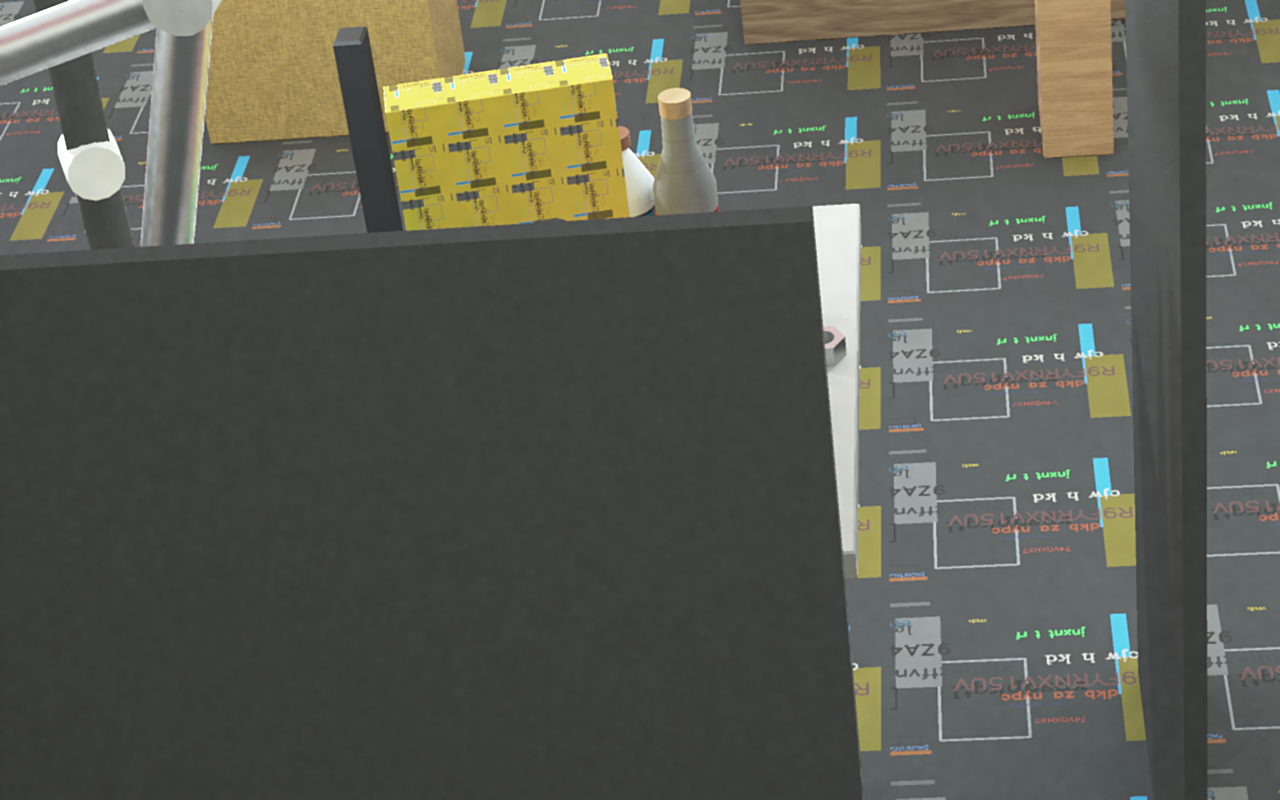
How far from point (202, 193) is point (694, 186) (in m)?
1.913

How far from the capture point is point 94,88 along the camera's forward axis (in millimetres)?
2703

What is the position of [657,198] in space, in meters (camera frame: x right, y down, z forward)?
(0.016, -0.189, 2.707)

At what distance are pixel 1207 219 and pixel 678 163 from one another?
5.169 ft

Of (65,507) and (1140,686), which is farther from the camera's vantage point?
(1140,686)

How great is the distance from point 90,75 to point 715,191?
0.593 meters

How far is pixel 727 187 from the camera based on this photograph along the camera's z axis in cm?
429.1

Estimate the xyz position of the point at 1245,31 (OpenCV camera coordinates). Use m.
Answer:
(0.950, -0.578, 4.533)

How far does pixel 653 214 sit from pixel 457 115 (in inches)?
10.31

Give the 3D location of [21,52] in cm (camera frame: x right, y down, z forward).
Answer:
(-51.2, -28.8, 239.1)

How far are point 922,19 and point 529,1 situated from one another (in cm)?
70.3

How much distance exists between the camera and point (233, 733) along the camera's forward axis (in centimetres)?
212.6

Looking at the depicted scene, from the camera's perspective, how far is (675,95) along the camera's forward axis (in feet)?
8.746

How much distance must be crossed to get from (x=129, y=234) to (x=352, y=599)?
85.2 cm

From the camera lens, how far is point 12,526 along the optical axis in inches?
80.12

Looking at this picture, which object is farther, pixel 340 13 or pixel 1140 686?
pixel 340 13

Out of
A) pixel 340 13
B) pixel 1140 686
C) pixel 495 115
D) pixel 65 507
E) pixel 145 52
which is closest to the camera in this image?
pixel 65 507

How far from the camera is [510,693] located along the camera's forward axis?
2087mm

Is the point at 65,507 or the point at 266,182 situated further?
the point at 266,182

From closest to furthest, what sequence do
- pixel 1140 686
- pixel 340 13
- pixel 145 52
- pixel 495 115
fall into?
1. pixel 495 115
2. pixel 1140 686
3. pixel 340 13
4. pixel 145 52

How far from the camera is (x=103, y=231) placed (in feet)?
9.092

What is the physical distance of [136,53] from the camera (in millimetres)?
4910

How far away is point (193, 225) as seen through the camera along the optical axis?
8.144 ft
